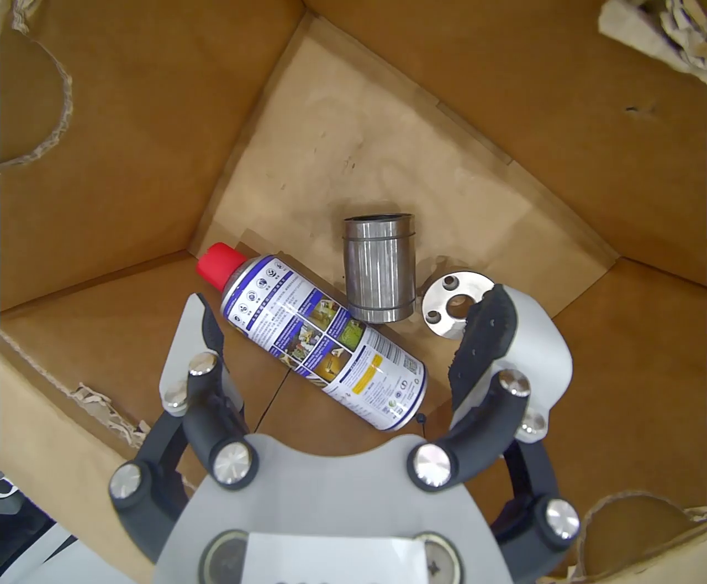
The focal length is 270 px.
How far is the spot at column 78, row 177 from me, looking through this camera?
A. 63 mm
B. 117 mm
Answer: B. 117 mm
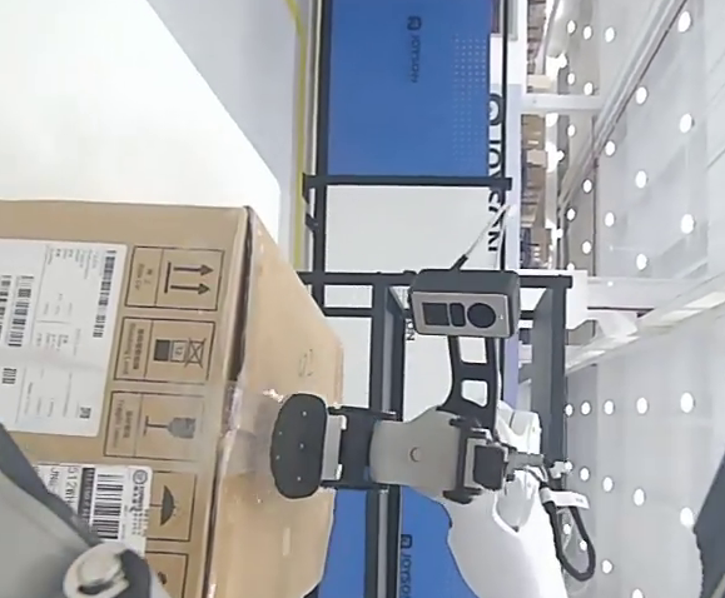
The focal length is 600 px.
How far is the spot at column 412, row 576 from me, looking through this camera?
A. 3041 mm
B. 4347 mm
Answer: A. 3041 mm
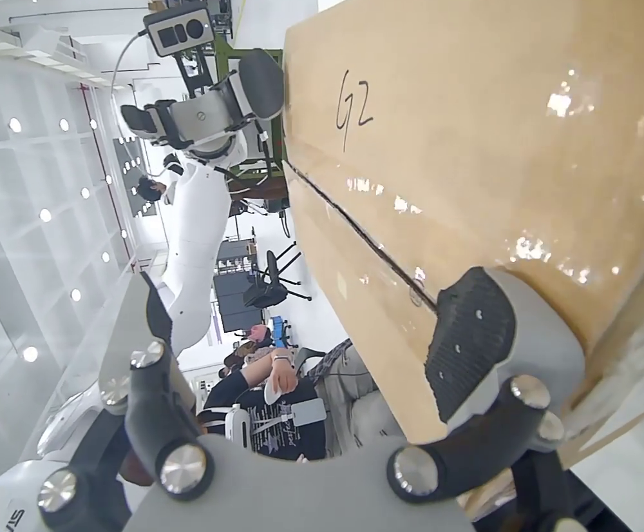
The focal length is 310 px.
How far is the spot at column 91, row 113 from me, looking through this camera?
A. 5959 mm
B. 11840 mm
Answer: A. 5959 mm
